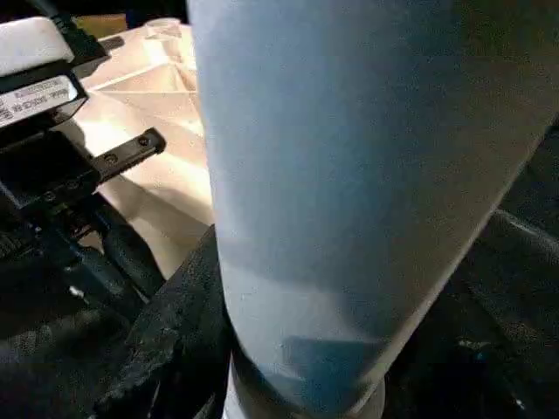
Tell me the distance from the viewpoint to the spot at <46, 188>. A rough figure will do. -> 6 in
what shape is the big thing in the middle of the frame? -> It's a smooth, round column that tapers towards the bottom.
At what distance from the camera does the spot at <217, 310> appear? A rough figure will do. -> 3 in
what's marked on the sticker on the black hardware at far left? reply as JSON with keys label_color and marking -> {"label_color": "white", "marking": "small dark printed text"}
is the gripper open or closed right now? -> Can't tell, as only part of the hardware shows at the left edge and its jaws aren't clearly visible.
